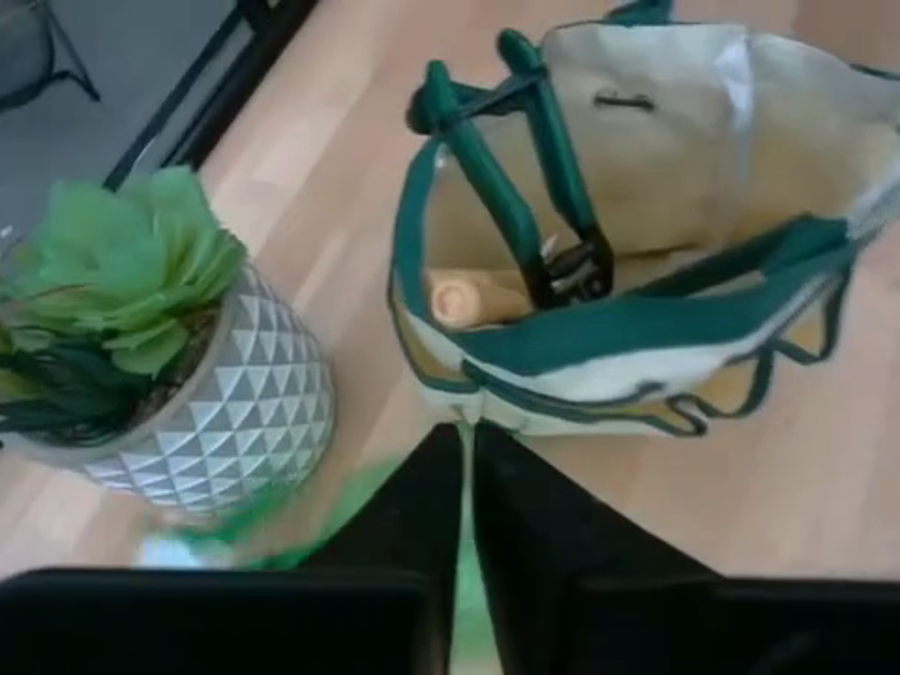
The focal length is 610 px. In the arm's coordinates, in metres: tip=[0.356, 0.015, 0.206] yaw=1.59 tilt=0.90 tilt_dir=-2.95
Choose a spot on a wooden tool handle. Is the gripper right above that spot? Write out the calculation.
Wooden tool handle: at (473, 297)
Where the gripper would land: (521, 604)
Error right in the picture ≈ -0.001 m
Error up in the picture ≈ 0.076 m
Picture right, in the arm's axes = (cos(yaw), sin(yaw)) = (cos(1.59), sin(1.59)) = (-0.019, 1.000)
Picture up, in the arm's axes = (-sin(yaw), cos(yaw)) = (-1.000, -0.019)
Move = error right × picture right + error up × picture up = -0.001 × (-0.019, 1.000) + 0.076 × (-1.000, -0.019) = (-0.076, -0.002) m
New position = tip + move = (0.356, 0.015) + (-0.076, -0.002) = (0.280, 0.013) m
Distance to move = √((-0.076)² + (-0.002)²) = 0.076 m
Lined up (within 0.02 m)? 0.076 ≥ 0.02, so no
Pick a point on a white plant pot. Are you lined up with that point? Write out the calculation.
White plant pot: at (175, 405)
Where the gripper would land: (521, 604)
Error right in the picture ≈ -0.122 m
Error up in the picture ≈ 0.060 m
Picture right, in the arm's axes = (cos(yaw), sin(yaw)) = (cos(1.59), sin(1.59)) = (-0.019, 1.000)
Picture up, in the arm's axes = (-sin(yaw), cos(yaw)) = (-1.000, -0.019)
Move = error right × picture right + error up × picture up = -0.122 × (-0.019, 1.000) + 0.060 × (-1.000, -0.019) = (-0.058, -0.123) m
New position = tip + move = (0.356, 0.015) + (-0.058, -0.123) = (0.298, -0.108) m
Distance to move = √((-0.058)² + (-0.123)²) = 0.136 m
Lined up (within 0.02 m)? 0.136 ≥ 0.02, so no
